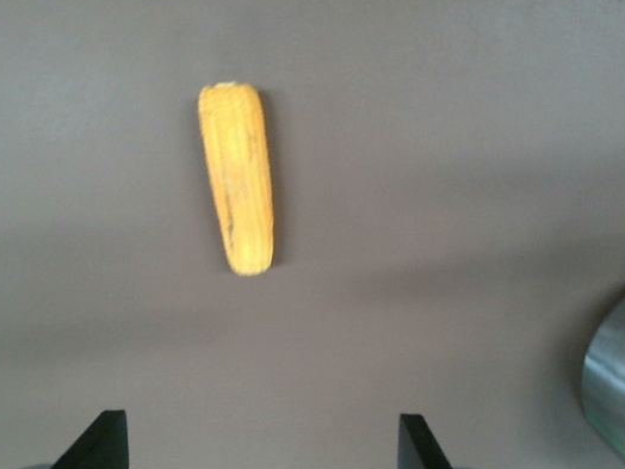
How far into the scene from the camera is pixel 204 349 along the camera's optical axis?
1.449 feet

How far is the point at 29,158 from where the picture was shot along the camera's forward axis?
0.397 meters

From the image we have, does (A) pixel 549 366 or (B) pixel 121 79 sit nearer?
(B) pixel 121 79

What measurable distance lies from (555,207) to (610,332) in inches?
4.93

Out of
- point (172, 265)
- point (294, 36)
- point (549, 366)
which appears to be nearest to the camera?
point (294, 36)

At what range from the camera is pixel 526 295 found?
1.415ft

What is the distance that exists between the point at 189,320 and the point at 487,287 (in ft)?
0.923

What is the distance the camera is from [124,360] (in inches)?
17.49

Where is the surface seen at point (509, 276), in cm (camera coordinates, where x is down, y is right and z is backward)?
(3.9, 18.1, -42.6)

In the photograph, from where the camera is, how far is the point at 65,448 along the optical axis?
46.8 cm

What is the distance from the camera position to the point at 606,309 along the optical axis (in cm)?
43.6

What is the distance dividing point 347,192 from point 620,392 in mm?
286

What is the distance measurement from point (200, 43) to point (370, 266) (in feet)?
0.781

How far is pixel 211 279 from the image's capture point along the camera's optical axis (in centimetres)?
42.5

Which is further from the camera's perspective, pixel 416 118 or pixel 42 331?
pixel 42 331

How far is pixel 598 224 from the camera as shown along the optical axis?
41.6 cm

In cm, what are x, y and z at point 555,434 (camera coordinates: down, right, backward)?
(20.6, 24.9, -46.8)

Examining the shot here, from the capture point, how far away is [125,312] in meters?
0.432

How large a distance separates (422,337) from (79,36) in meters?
0.399

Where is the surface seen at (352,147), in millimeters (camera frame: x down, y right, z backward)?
(-74, 34, -398)

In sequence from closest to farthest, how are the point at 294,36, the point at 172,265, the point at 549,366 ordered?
the point at 294,36 → the point at 172,265 → the point at 549,366

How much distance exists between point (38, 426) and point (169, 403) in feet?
0.475

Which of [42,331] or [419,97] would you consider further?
[42,331]
